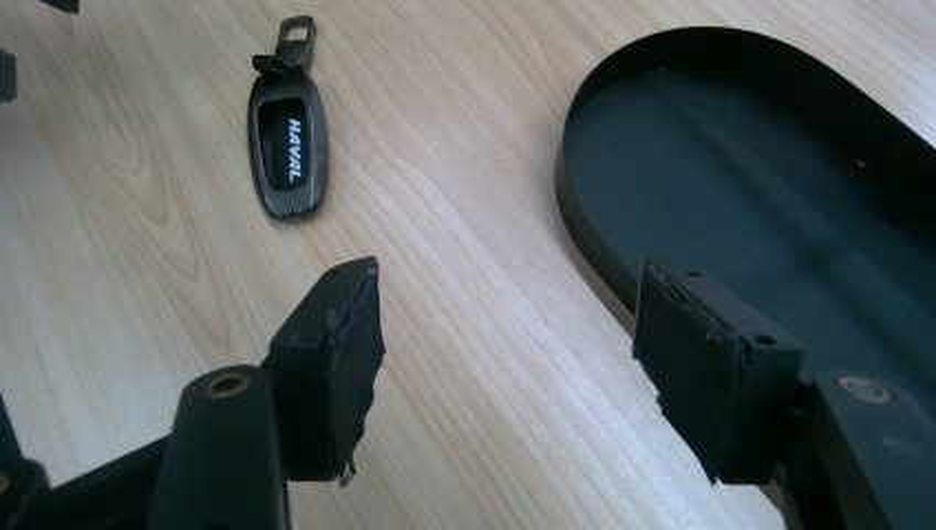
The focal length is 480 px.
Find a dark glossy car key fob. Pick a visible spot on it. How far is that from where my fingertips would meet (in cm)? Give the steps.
Where the fingertips would meet: pixel (505, 292), depth ≈ 11.2 cm
Dark glossy car key fob: pixel (288, 140), depth ≈ 25.1 cm
Forward = object depth - fingertip depth = 25.1 - 11.2 = 13.9 cm
Right of the fingertips ≈ -10.3 cm
Down from the fingertips ≈ -7.2 cm
Straight-line distance = √(forward² + right² + down²) = √(13.9² + (-10.3)² + (-7.2)²) = 18.7 cm
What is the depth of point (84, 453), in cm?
21.5
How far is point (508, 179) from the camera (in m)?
0.256
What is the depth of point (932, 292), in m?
0.229
